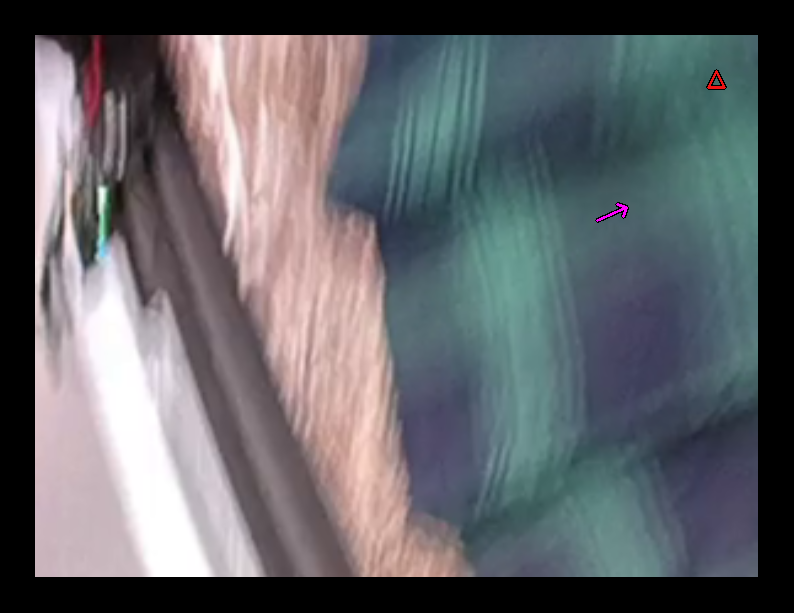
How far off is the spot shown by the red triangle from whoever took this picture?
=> Around 22.9 cm.
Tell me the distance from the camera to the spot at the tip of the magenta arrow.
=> 24.4 cm.
